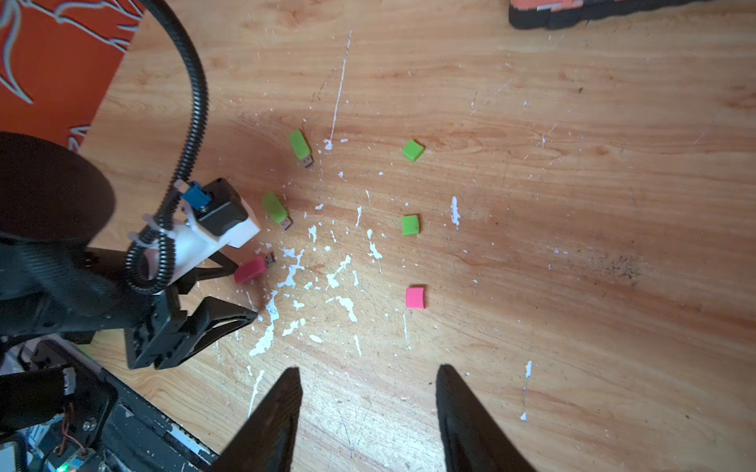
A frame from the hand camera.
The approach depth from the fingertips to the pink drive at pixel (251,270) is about 8.0 inches.
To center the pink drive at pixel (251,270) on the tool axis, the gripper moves 5.8 inches to the left and 3.7 inches down.
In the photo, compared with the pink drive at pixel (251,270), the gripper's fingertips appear lower.
